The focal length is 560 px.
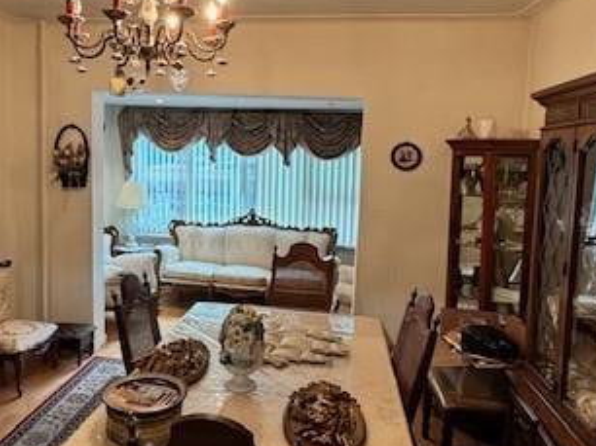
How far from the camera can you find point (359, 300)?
14.4ft

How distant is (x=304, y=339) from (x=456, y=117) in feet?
7.23

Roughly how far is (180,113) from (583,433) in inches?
214

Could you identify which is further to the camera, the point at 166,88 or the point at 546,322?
the point at 166,88

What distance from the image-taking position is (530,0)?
12.2ft

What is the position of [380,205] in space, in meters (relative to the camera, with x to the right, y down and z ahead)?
(0.57, -0.14, 4.28)

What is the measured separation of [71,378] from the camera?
3.94 m

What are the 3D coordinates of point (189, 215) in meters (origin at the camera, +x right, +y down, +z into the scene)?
(-1.39, -0.11, 6.98)

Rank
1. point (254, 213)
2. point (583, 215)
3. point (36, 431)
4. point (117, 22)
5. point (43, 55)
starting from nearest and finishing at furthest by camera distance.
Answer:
point (117, 22)
point (583, 215)
point (36, 431)
point (43, 55)
point (254, 213)

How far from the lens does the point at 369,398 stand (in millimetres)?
2248

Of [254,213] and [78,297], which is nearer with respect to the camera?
[78,297]

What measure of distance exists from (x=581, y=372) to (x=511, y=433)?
0.70 metres

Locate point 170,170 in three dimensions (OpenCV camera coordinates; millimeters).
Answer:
(-1634, -669, 6911)

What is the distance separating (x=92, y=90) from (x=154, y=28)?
91.4 inches

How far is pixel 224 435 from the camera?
1.31 metres

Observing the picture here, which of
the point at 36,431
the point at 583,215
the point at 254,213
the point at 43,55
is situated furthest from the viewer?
the point at 254,213

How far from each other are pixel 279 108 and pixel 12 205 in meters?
3.23

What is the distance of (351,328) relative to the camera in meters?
3.09

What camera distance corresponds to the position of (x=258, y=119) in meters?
6.59

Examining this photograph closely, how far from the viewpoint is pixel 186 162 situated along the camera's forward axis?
6888mm

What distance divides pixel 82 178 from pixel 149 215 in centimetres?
272

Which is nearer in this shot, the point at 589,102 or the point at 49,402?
the point at 589,102

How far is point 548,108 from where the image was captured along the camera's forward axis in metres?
2.58
